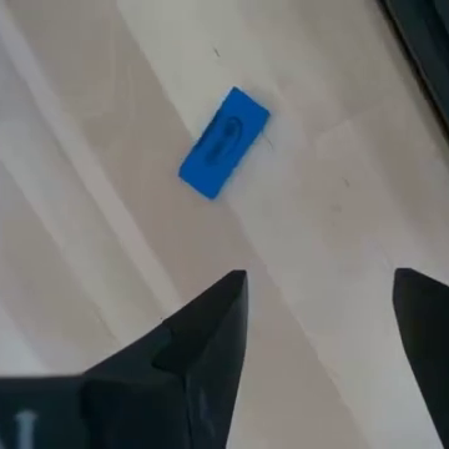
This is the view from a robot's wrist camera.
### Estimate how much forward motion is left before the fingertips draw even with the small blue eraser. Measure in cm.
8.6 cm

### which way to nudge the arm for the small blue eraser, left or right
Left

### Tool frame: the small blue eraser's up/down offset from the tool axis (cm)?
Up 3.5 cm

